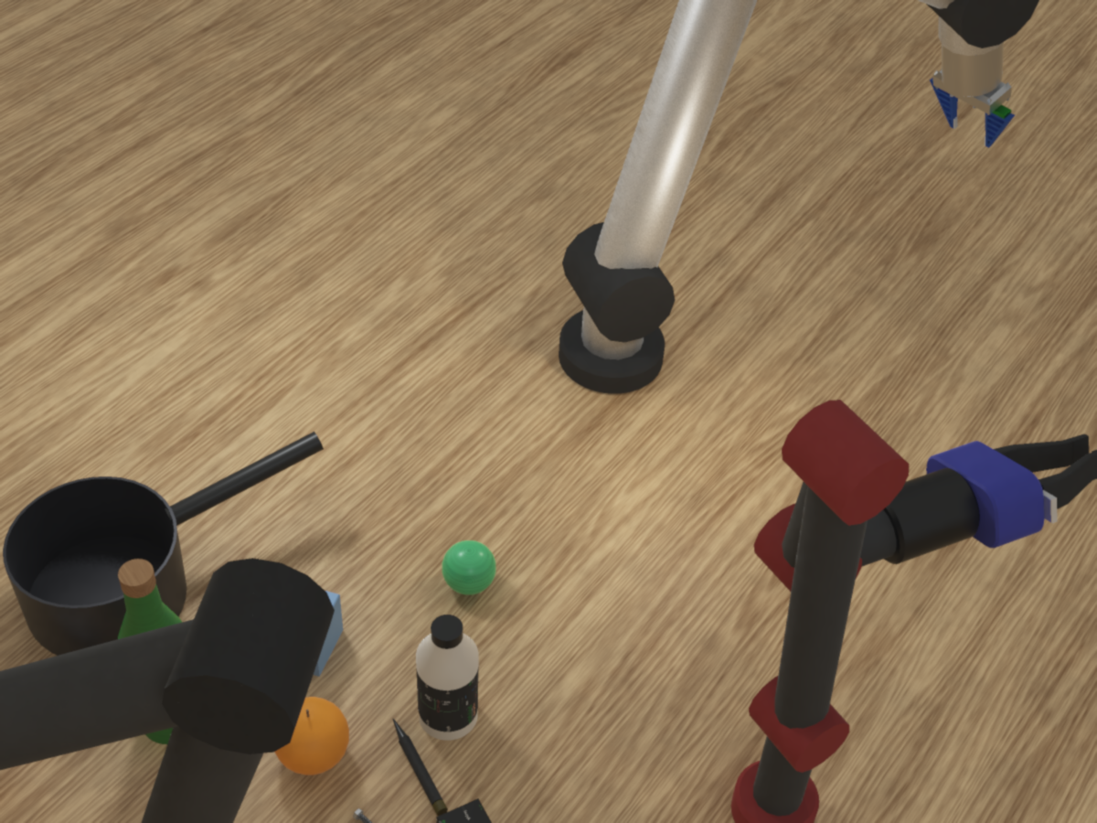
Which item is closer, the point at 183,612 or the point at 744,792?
the point at 744,792

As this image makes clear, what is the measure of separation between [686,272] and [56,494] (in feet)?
2.793

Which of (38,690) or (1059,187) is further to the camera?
(1059,187)

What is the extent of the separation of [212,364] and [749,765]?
81.7 centimetres

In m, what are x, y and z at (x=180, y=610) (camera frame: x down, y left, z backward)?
(0.207, 0.382, -1.577)

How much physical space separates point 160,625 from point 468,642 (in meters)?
0.282

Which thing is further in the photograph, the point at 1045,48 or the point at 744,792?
the point at 1045,48

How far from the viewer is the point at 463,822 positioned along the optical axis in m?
1.383

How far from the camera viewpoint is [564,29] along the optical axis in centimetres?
238.9

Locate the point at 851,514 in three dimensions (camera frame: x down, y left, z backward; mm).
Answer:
(71, -209, -1046)

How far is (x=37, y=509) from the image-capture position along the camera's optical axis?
1.562 m

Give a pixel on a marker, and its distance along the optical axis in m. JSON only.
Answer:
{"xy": [420, 771], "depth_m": 1.448}

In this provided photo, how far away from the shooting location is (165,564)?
4.932 ft

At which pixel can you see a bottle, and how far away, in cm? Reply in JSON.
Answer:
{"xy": [447, 680], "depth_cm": 141.4}

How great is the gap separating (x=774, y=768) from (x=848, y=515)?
39.8 cm

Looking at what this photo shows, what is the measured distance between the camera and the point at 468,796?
56.85 inches

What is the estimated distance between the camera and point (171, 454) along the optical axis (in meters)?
1.733

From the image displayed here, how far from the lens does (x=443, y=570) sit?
5.208ft

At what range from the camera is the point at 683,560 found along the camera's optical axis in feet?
5.430
